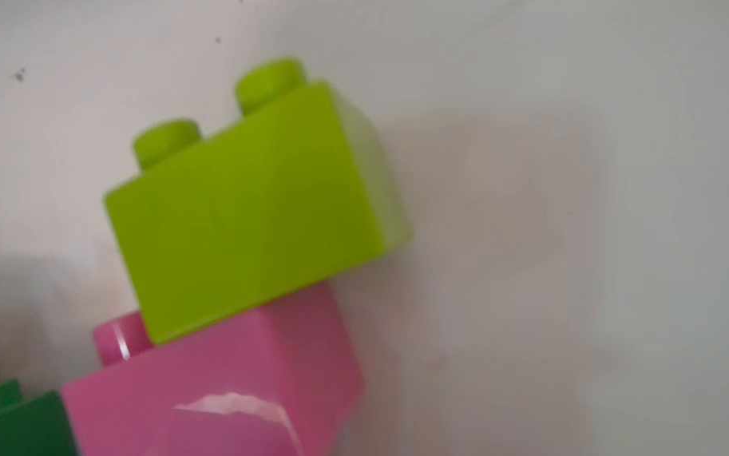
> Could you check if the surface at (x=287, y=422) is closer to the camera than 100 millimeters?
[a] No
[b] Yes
[b] Yes
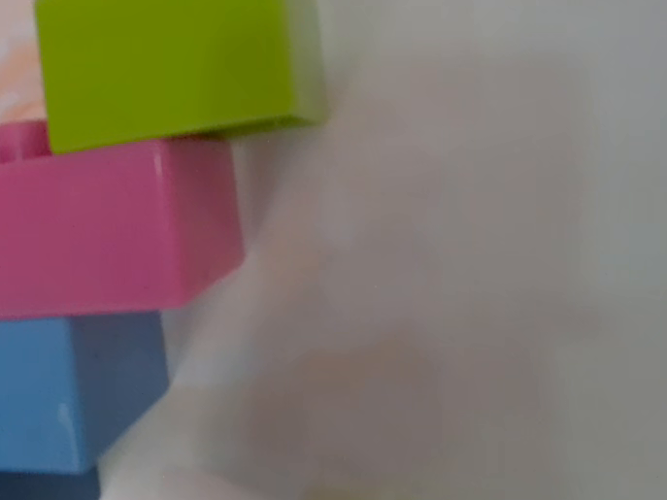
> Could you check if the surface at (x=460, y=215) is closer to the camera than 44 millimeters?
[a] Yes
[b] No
[b] No
